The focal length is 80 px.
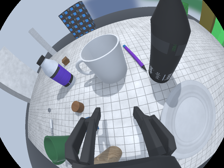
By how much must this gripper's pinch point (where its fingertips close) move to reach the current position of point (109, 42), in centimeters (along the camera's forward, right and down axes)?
(4.3, -1.6, -16.0)

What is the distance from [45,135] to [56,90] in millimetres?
236

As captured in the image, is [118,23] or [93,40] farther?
[118,23]

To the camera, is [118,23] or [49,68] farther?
[118,23]

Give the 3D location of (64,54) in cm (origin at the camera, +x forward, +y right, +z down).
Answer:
(41.3, -30.7, -19.1)

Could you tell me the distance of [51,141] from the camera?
12.6 cm

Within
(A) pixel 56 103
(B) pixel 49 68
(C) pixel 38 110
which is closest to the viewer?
(B) pixel 49 68

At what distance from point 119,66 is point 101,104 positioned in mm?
103

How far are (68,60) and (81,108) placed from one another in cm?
26.5

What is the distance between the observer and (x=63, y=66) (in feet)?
1.13

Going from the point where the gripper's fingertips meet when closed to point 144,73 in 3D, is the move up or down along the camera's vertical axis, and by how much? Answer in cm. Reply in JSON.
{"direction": "up", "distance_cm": 7.9}

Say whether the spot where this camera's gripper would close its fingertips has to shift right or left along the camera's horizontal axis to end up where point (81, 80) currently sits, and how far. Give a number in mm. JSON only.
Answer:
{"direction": "left", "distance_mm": 116}

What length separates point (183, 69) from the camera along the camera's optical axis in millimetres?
149

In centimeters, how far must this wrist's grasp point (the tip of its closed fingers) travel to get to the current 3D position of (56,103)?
26.4

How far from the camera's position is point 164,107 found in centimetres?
12.2

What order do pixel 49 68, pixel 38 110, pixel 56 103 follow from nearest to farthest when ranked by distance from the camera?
pixel 49 68
pixel 56 103
pixel 38 110

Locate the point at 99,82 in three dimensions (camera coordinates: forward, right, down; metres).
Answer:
(0.222, -0.038, -0.006)

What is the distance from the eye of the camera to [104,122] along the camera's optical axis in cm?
16.6

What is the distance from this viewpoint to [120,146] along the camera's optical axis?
12.9 cm

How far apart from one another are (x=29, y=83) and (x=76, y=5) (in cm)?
227.6

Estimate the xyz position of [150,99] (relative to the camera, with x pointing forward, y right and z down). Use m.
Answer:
(0.155, 0.086, 0.036)

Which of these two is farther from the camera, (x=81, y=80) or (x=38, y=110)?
(x=38, y=110)

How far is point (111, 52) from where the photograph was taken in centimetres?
12.4

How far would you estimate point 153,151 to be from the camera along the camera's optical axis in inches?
1.78

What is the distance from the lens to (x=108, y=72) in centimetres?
15.9

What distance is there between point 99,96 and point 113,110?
54 millimetres

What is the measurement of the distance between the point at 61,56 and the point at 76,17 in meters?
2.27
